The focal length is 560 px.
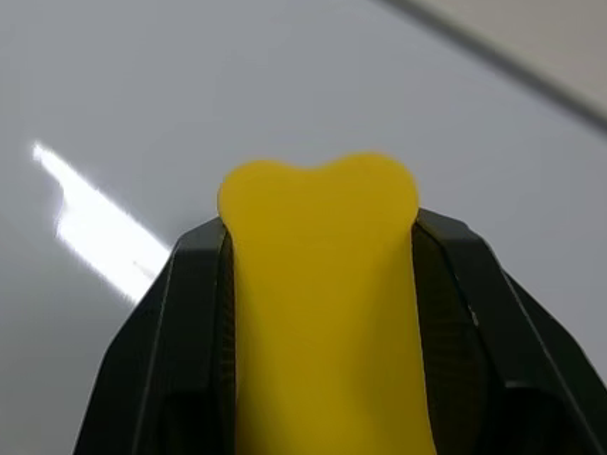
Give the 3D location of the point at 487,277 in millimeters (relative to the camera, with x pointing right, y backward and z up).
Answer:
(24, -75, -6)

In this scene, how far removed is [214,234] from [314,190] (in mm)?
18

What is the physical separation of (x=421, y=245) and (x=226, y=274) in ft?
0.098

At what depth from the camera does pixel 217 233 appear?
87mm

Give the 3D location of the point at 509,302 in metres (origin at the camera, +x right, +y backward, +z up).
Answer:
(0.025, -0.071, -0.009)

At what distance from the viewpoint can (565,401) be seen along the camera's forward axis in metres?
0.064

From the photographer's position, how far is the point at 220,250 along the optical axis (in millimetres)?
82

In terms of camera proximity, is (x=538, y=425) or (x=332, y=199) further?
(x=332, y=199)

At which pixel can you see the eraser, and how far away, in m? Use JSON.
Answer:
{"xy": [325, 312], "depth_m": 0.086}

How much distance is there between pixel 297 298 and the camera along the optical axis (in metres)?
0.087

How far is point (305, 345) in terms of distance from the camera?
0.084m

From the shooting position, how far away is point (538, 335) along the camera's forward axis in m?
0.068

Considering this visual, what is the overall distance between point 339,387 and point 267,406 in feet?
0.035

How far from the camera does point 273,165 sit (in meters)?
0.094

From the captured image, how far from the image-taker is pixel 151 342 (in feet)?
0.215

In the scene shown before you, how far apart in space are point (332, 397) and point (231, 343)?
1.6 centimetres
